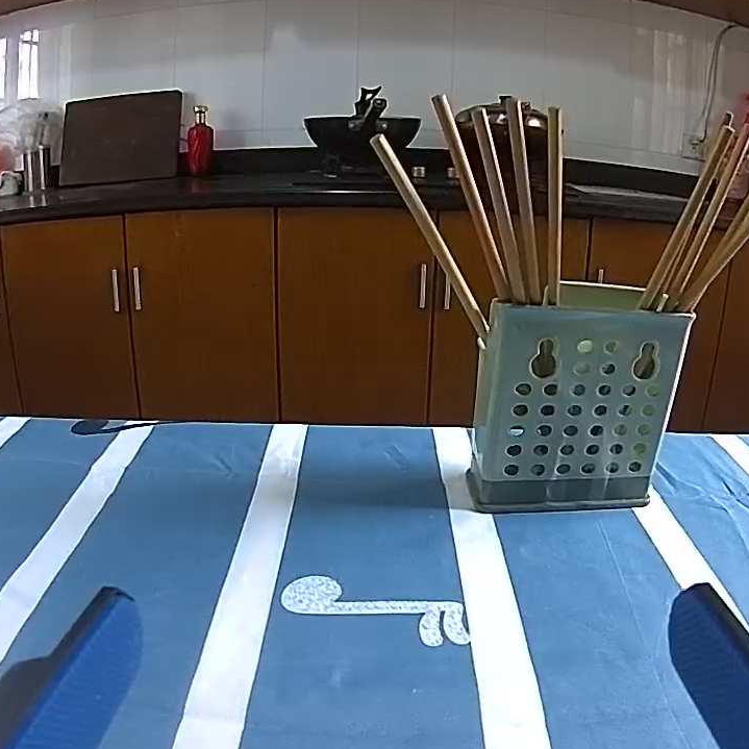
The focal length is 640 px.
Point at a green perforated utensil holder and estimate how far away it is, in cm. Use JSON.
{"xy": [575, 389], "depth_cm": 39.1}
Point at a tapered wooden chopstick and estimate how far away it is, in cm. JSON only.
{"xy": [500, 275], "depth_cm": 35.2}
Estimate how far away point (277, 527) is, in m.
0.390
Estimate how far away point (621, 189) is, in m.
1.950
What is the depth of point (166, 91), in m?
1.718
